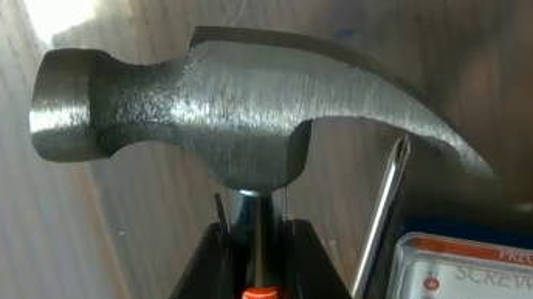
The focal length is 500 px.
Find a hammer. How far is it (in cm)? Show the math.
Pixel: (228, 101)
Opposite edges: (255, 195), (273, 33)
Size in pixels = √((273 − 255)² + (195 − 33)²) = 163 px
Actual size ≈ 2.7 cm
Distance = focal length × actual size ÷ size in pixels = 500 × 2.7 ÷ 163 = 8.3 cm
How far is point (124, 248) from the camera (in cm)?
16.2
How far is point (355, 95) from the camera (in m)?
0.082
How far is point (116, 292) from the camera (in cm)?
16.8
